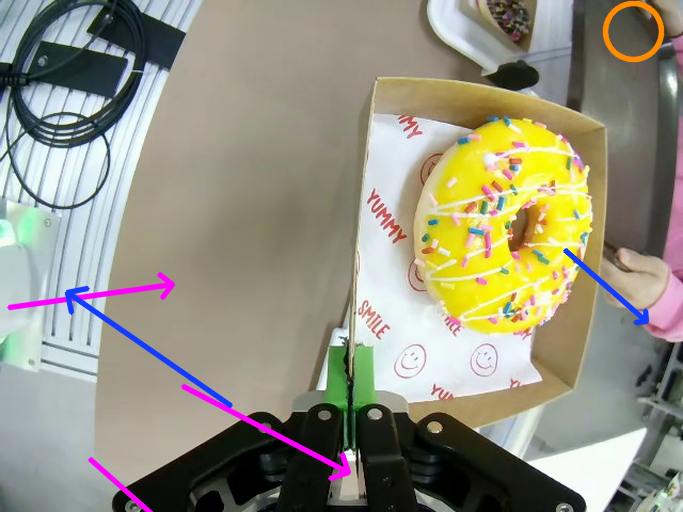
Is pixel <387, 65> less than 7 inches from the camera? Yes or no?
no
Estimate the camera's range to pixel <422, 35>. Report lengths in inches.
17.2
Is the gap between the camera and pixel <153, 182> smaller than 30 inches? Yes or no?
yes
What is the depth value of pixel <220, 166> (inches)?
14.9
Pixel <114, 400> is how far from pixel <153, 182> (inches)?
9.8
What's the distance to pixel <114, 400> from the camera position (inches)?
14.6
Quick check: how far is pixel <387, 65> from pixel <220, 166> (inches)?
9.3
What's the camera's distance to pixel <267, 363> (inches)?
17.2
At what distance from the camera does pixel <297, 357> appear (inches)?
17.7
